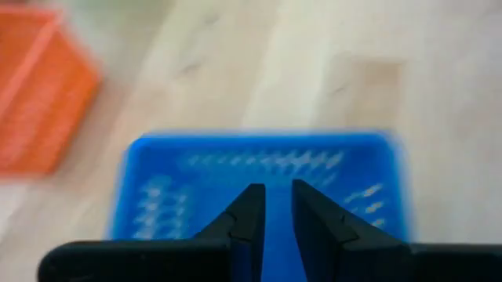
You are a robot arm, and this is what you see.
Operator: In the wrist camera image, what side-to-side and up-down translation aligns the tool tip with the orange tray at (49, 77)? (in inches) No need to be exact. Digits only. Use signs: + is right and up.
Robot: -5, +2
Operator: If I wanted my jaws lined up with the blue tray at (189, 171), how far would I slide sideways? (in inches) No need to be exact. Digits only. Use signs: + is right.
Robot: -2
Operator: Question for the scene: gripper goes 5 inches ahead in its facing direction — is the orange tray at (49, 77) still beyond it? Write 1 for yes and 0 for no.
Robot: 0
